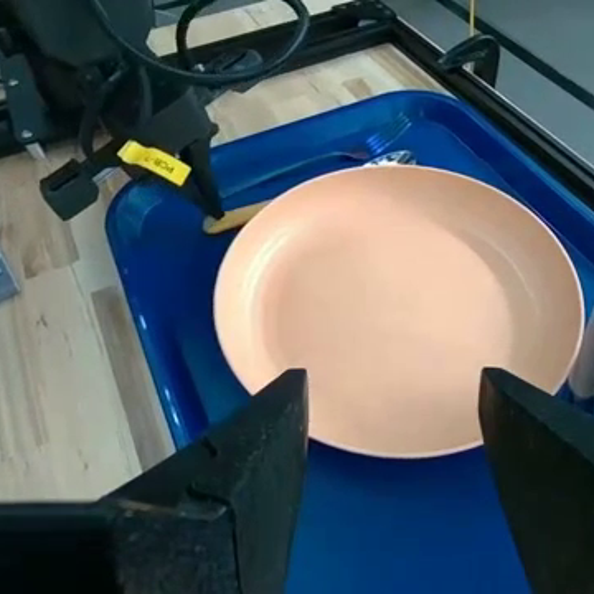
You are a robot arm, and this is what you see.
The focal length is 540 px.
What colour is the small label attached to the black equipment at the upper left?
Yellow
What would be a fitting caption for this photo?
A robot workspace with tableware laid out on a tray, seen from a gripper's camera.
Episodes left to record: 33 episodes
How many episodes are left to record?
33 episodes
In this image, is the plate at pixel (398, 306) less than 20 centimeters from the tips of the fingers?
no
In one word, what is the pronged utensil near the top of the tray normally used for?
Eating
